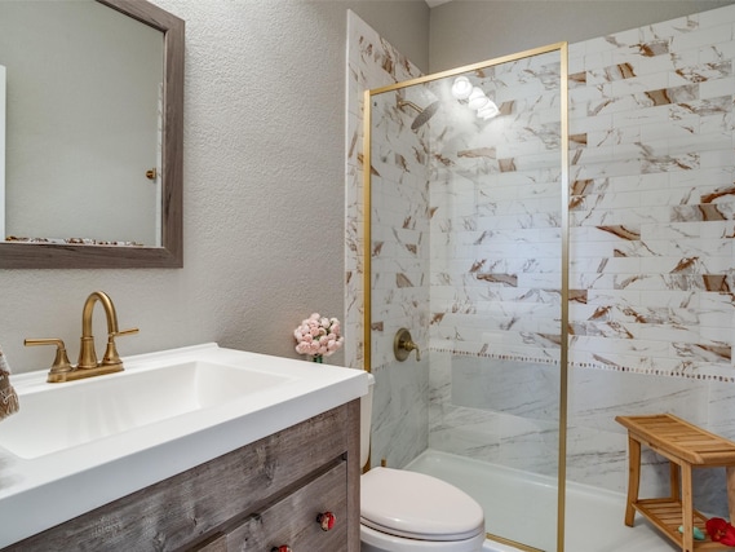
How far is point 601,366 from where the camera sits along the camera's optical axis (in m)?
2.33

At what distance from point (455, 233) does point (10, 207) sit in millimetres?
1706

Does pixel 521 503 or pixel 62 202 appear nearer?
pixel 62 202

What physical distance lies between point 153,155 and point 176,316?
1.47 ft

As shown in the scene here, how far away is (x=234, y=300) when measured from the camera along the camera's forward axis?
1427 mm

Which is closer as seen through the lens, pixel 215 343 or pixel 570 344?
pixel 215 343

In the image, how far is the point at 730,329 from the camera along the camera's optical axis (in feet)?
6.80

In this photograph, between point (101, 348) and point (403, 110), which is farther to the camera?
point (403, 110)

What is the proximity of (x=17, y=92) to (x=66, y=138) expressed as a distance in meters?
0.12

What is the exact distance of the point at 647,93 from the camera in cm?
223

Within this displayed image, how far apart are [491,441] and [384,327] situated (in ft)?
2.45

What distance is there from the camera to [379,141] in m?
2.14

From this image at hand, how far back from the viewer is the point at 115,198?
1128 millimetres

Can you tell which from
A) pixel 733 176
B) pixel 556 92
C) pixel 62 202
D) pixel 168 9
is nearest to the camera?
pixel 62 202

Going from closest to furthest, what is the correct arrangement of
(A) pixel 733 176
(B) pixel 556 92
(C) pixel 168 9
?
(C) pixel 168 9 < (B) pixel 556 92 < (A) pixel 733 176

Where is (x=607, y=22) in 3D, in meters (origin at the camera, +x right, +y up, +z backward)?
(1.27, 1.34, -2.30)

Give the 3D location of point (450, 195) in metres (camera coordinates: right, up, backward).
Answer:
(0.41, 0.40, -2.19)

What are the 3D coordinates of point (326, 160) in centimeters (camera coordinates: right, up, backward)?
(-17, 49, -184)

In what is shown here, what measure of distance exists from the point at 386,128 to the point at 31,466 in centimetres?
194

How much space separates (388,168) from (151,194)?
4.08 ft

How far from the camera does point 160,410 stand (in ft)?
3.50

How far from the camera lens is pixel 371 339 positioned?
212 cm

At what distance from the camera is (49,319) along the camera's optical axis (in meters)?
1.00
